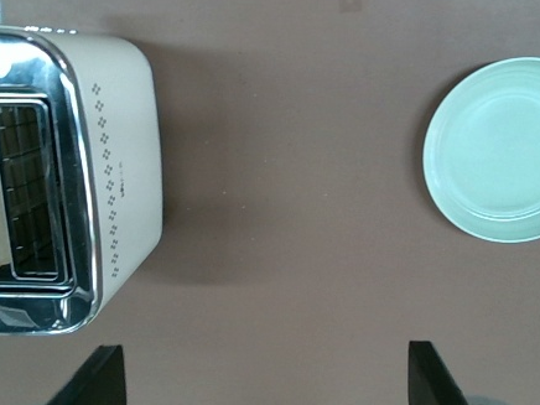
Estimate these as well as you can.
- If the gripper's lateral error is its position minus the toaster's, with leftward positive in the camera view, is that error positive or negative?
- negative
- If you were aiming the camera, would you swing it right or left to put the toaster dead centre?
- left
